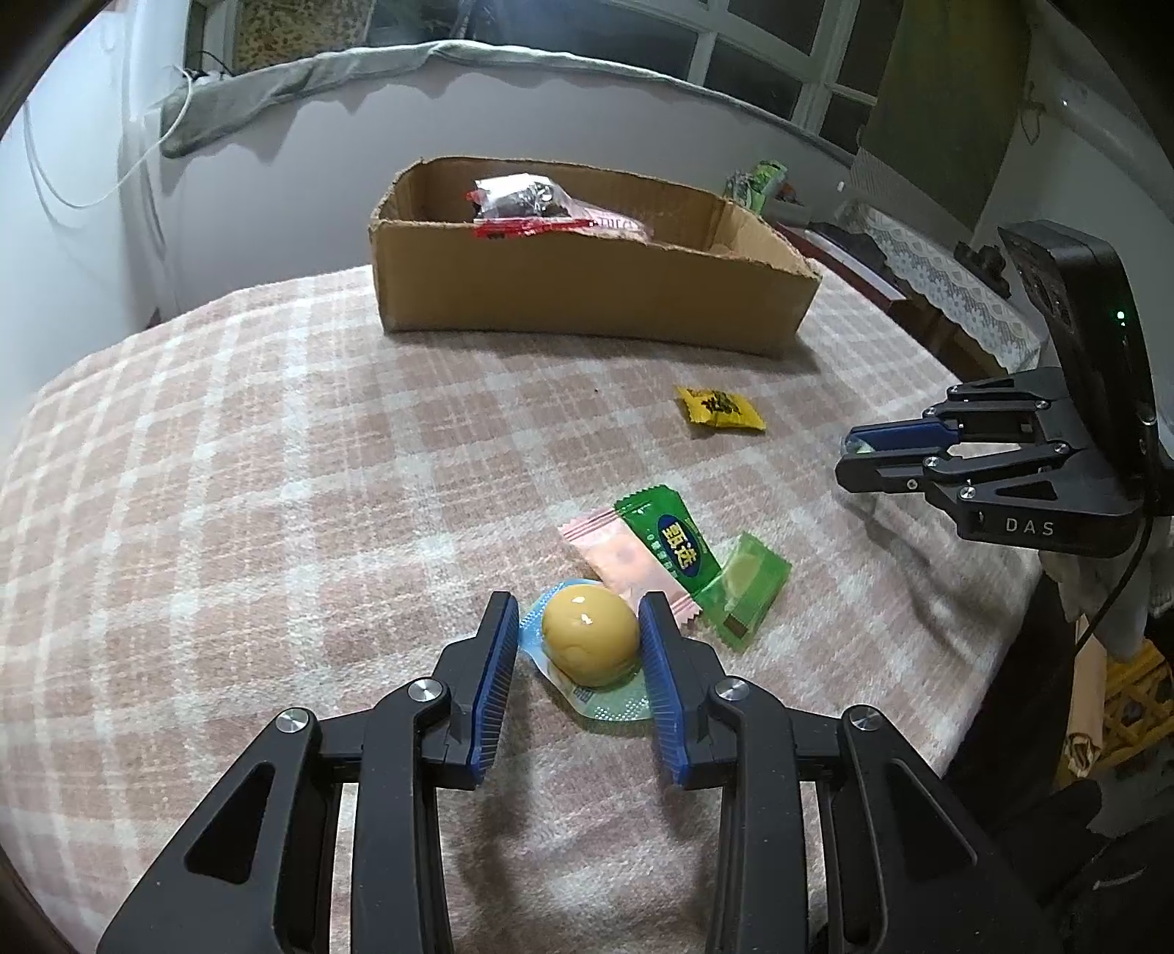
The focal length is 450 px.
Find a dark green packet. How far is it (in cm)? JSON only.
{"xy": [658, 518], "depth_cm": 15.8}
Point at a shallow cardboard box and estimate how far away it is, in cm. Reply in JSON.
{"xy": [719, 279], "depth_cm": 21.3}
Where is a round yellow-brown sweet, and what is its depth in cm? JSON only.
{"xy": [588, 627], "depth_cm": 10.9}
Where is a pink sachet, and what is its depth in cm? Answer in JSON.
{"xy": [617, 555], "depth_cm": 14.4}
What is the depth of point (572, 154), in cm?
61.8
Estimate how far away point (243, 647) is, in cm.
10.6
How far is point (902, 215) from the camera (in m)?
0.989
